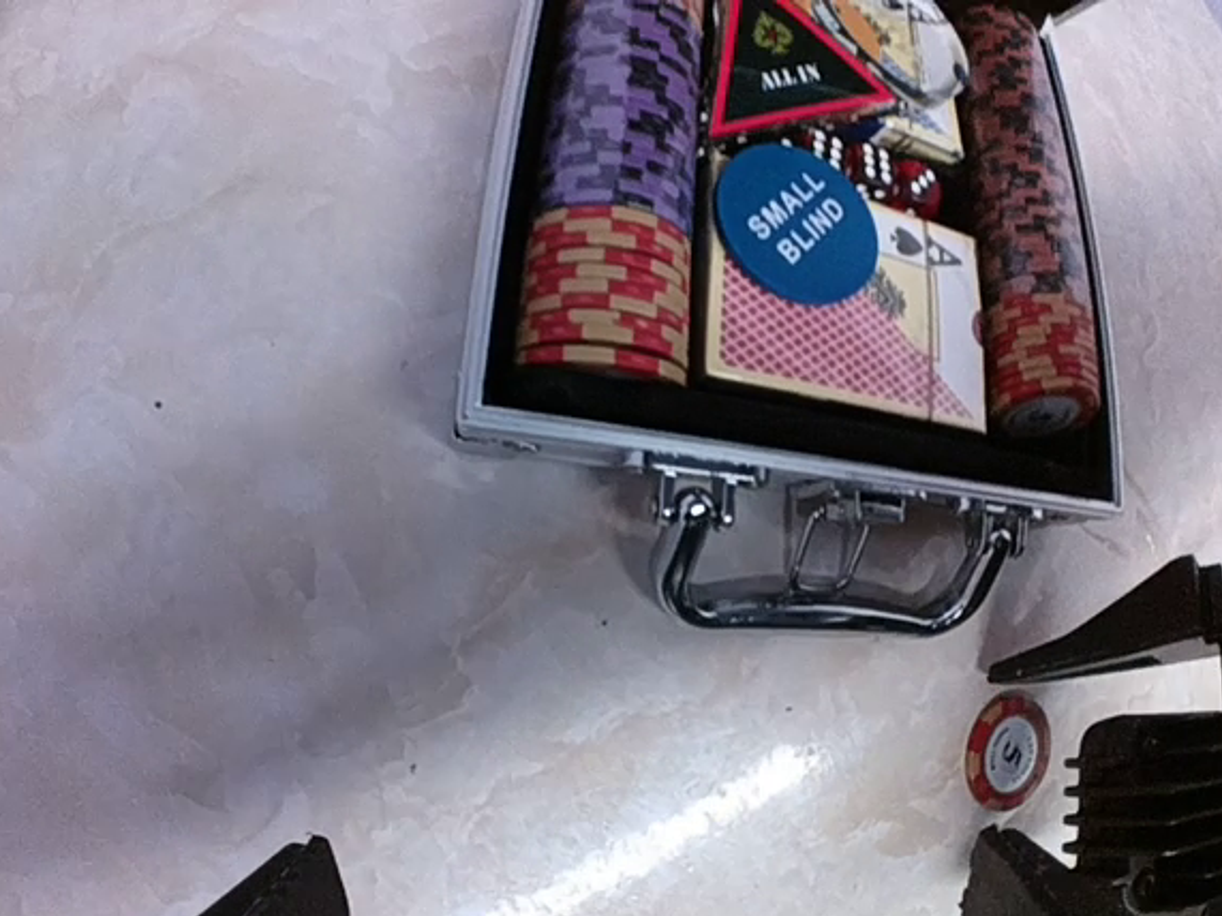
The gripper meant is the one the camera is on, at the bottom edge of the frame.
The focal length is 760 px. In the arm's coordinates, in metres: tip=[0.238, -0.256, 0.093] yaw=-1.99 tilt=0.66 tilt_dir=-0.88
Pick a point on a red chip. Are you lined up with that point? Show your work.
Red chip: pixel (1009, 739)
Spot straight below the gripper: (533, 766)
Error right in the picture ≈ 0.157 m
Error up in the picture ≈ -0.011 m (measured in the arm's xy plane; from this camera angle, the point appears above the landing spot)
Picture right, in the arm's axes = (cos(yaw), sin(yaw)) = (cos(-1.99), sin(-1.99)) = (-0.407, -0.913)
Picture up, in the arm's axes = (-sin(yaw), cos(yaw)) = (0.913, -0.407)
Move = error right · picture right + error up · picture up = 0.157 · (-0.407, -0.913) + (-0.011) · (0.913, -0.407) = (-0.074, -0.139) m
Target = tip + move = (0.238, -0.256) + (-0.074, -0.139) = (0.164, -0.395) m
Distance to move = √((-0.074)² + (-0.139)²) = 0.157 m
Lined up (within 0.02 m)? 0.157 ≥ 0.02, so no
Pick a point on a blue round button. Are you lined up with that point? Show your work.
Blue round button: pixel (795, 219)
Spot straight below the gripper: (533, 766)
Error right in the picture ≈ 0.063 m
Error up in the picture ≈ 0.137 m
Picture right, in the arm's axes = (cos(yaw), sin(yaw)) = (cos(-1.99), sin(-1.99)) = (-0.407, -0.913)
Picture up, in the arm's axes = (-sin(yaw), cos(yaw)) = (0.913, -0.407)
Move = error right · picture right + error up · picture up = 0.063 · (-0.407, -0.913) + 0.137 · (0.913, -0.407) = (0.099, -0.113) m
Target = tip + move = (0.238, -0.256) + (0.099, -0.113) = (0.337, -0.369) m
Distance to move = √(0.099² + (-0.113)²) = 0.150 m
Lined up (within 0.02 m)? 0.150 ≥ 0.02, so no
